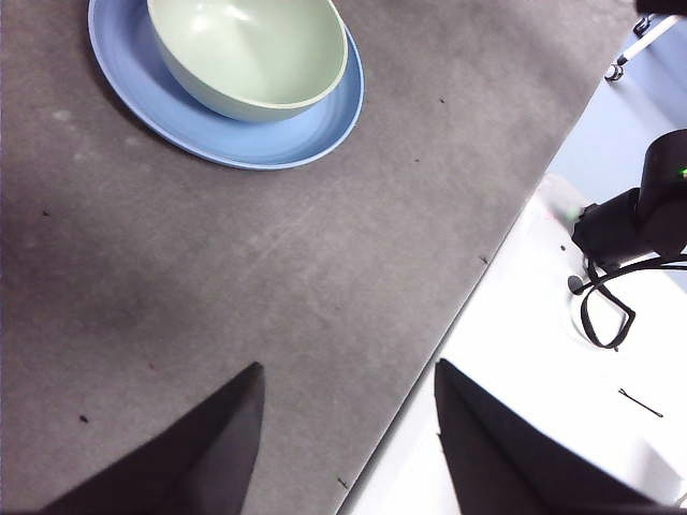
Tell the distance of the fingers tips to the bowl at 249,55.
0.338 meters
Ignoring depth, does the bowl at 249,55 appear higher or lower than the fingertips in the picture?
higher
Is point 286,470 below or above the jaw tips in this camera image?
below
